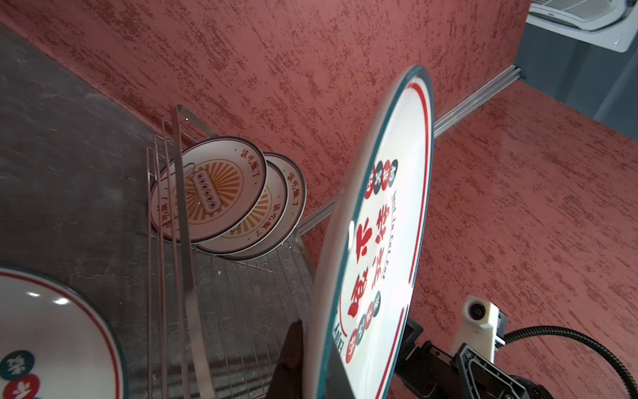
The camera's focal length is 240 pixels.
- Which is the more distant of the spot at 364,320 and the dish rack at pixel 186,243?
[A] the spot at 364,320
[B] the dish rack at pixel 186,243
- B
- Does the red-character plate at pixel 21,337 lie beyond 3 inches of the camera?
[A] Yes
[B] No
- A
- Range to the spot at 42,203?
[A] 9.5 inches
[B] 16.1 inches
- A
- How far does the camera sit from the spot at 362,108?
[A] 27.9 inches
[B] 50.2 inches
- A
- Which of the spot at 516,169 and the spot at 83,166 is the camera farther from?
[A] the spot at 83,166
[B] the spot at 516,169
- B
- Depth-wise, the spot at 83,259 or the spot at 420,182: which comes first?
[A] the spot at 83,259
[B] the spot at 420,182
- B
- The dish rack at pixel 186,243 to the red-character plate at pixel 21,337, how far?
[A] 4.9 inches
[B] 9.0 inches
[C] 16.4 inches
[D] 2.7 inches
- A
- What is the Euclidean distance between the spot at 420,182 and the spot at 362,108?
[A] 41.4 inches
[B] 21.7 inches
[C] 11.4 inches
[D] 6.0 inches
- B
